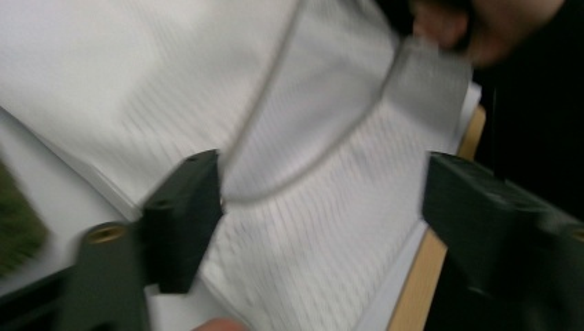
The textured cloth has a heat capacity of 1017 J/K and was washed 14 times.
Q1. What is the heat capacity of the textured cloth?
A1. The heat capacity of the textured cloth is 1017 J/K.

Q2. Point x=193, y=313 or point x=284, y=105: which one is nearer the camera?
A2. Point x=193, y=313

Q3. What's the camera-distance offset of point x=394, y=112 beyond point x=64, y=55? Roughly is fine.
A3. 0.05m

Q4. From where the camera stands, is the hem at x=255, y=130 or point x=467, y=237 closer?
A4. Point x=467, y=237

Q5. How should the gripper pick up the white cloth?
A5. Pinch it gently by an edge and lift it slowly so it doesn't snag or bunch up.

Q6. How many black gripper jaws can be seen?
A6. There are two black gripper jaws.

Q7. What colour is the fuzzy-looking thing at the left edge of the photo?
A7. Dark green

